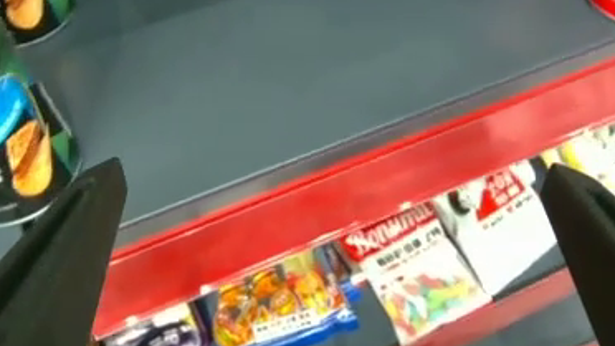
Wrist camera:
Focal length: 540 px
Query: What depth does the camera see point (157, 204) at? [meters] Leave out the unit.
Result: 0.260
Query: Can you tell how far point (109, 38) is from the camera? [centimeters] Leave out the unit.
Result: 33.6
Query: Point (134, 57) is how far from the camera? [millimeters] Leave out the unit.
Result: 325
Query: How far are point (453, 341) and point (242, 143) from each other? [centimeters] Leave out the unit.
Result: 48.6
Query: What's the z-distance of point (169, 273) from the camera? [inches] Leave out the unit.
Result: 10.2
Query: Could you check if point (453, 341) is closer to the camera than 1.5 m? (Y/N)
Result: Y
